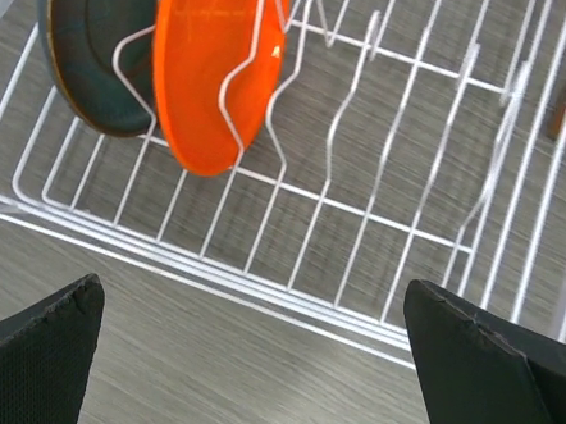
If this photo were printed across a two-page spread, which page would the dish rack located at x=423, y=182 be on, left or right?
right
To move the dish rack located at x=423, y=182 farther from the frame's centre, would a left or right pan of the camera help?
left
